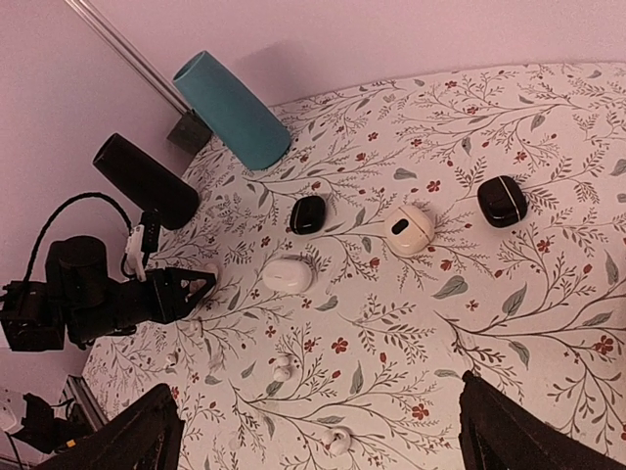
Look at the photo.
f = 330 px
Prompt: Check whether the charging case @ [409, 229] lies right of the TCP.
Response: Yes

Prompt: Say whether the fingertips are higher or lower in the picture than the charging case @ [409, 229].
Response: Lower

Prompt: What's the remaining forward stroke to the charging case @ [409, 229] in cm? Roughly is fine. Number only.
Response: 23

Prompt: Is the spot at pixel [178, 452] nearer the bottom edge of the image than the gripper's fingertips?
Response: Yes

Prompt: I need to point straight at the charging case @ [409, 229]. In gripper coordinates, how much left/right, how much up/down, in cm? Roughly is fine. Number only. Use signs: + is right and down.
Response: [9, 4]

